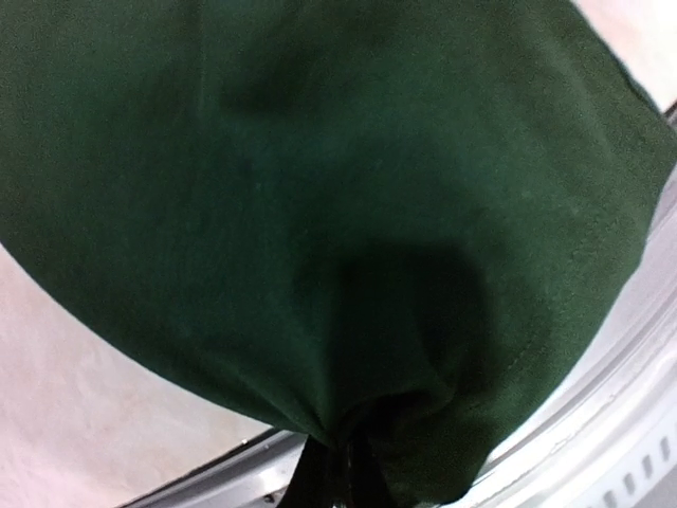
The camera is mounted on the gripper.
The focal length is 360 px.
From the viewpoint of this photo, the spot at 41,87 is 9.4 centimetres away.
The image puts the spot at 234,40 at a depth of 9.0 centimetres.
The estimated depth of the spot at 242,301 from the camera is 9.3 centimetres.
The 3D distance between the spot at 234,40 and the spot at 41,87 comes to 8.0 centimetres.
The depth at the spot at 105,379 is 10.1 centimetres.
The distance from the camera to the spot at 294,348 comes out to 9.1 centimetres.
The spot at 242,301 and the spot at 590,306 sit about 10.0 centimetres from each other.
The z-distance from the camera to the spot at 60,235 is 9.6 centimetres.
